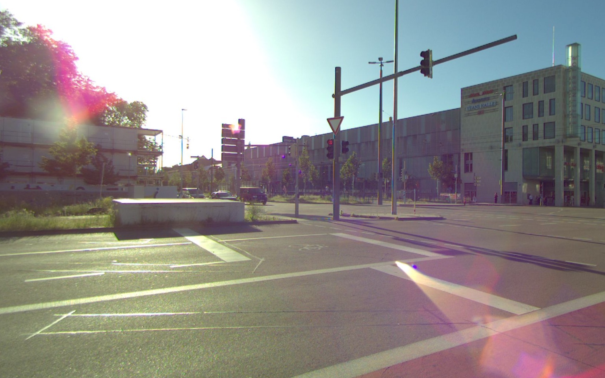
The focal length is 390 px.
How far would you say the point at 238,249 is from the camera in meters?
8.38

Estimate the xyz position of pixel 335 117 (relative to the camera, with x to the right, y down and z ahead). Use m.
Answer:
(1.40, -2.87, 16.14)

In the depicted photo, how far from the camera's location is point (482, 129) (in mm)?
68852

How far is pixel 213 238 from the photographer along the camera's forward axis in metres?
9.90

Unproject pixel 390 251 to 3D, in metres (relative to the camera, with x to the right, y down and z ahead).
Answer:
(1.88, 1.28, 8.21)

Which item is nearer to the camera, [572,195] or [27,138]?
[27,138]

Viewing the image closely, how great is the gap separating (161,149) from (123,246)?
4135cm

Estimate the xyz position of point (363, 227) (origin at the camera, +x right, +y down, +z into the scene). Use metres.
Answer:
(1.99, 1.21, 12.64)

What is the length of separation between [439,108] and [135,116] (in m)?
56.4

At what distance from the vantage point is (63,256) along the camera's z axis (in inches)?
294

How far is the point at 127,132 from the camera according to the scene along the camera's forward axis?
46.2 meters

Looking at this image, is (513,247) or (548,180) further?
(548,180)

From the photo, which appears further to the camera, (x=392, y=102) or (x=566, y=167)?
(x=566, y=167)

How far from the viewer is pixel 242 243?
9065 millimetres

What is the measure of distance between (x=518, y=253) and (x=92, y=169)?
42.8 m

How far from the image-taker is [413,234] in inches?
443

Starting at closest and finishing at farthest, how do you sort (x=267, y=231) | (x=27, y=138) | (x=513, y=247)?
1. (x=513, y=247)
2. (x=267, y=231)
3. (x=27, y=138)

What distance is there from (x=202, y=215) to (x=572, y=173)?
67.3m

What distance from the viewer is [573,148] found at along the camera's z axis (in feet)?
200

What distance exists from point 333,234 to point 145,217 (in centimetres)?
587

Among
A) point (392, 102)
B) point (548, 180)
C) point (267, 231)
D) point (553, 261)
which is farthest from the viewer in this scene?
point (548, 180)

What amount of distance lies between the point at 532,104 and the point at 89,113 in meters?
68.6

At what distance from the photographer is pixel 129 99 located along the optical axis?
67067mm
